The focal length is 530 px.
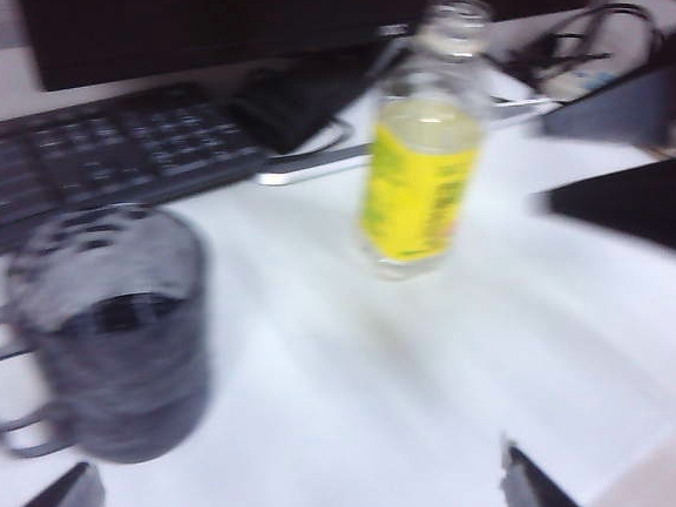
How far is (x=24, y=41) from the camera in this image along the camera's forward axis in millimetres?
320

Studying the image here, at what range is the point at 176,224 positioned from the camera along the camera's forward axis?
0.241 m

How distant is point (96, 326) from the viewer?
26.6 centimetres

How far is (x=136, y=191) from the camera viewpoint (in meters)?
0.364

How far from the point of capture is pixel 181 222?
23.9 cm

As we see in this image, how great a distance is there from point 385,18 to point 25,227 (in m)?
0.310

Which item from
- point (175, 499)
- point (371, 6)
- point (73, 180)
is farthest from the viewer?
point (371, 6)

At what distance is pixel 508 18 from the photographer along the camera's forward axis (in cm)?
51.9

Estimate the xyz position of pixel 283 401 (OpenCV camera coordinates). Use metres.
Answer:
(-0.029, 0.080, 0.287)

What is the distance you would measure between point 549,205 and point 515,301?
14.1cm

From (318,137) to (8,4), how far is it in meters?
0.248

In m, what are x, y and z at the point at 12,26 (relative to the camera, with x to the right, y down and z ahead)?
(-0.235, -0.164, 0.392)

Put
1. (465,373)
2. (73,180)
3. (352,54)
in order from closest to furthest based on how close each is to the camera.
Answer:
(465,373) → (73,180) → (352,54)

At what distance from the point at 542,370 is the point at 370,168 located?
162 millimetres

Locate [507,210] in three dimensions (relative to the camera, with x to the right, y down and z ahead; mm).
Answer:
(139, -35, 435)

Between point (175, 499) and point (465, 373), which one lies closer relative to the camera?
point (175, 499)

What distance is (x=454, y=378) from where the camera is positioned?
30.9 centimetres

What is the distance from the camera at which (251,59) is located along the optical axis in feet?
1.319

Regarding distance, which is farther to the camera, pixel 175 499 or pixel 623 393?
pixel 623 393

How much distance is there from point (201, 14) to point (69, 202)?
150mm

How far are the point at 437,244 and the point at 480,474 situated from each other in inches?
5.60

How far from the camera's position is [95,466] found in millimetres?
253
